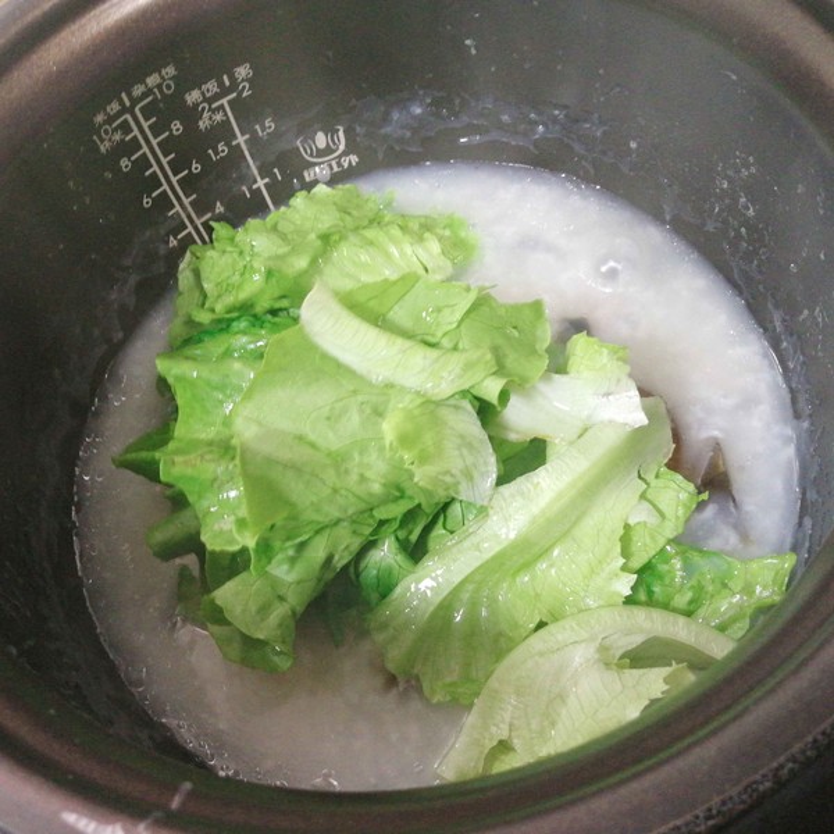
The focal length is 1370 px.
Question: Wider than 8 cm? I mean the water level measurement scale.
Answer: no

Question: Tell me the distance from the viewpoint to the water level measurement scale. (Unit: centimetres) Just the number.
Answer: 45.7

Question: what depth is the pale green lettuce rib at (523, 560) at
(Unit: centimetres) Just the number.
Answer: 40.4

